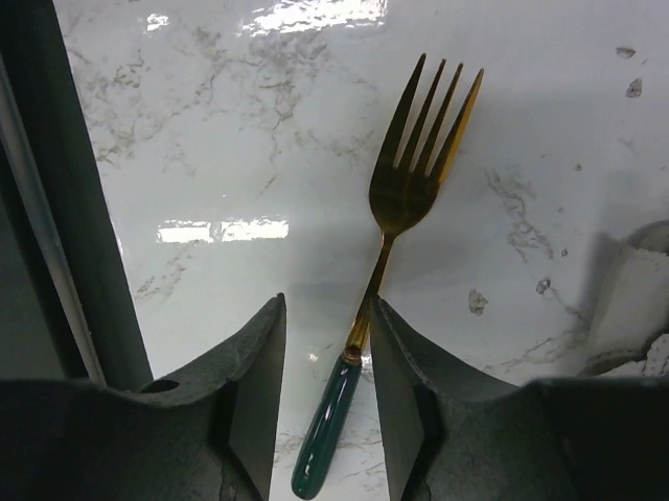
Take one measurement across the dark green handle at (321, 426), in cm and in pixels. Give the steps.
Real span ≈ 1.3 cm
Opposite edges: (310, 423), (339, 433)
Span in pixels = √((339 − 310)² + (433 − 423)²) = 31 px
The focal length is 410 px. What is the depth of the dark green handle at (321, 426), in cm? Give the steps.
Depth = focal length × real span / span in pixels = 410 × 1.3 / 31 = 17.2 cm
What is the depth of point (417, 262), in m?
0.15
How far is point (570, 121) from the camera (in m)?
0.13
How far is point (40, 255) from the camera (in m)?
0.17
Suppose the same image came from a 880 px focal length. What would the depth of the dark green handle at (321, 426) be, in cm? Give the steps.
Depth = focal length × real span / span in pixels = 880 × 1.3 / 31 = 36.9 cm
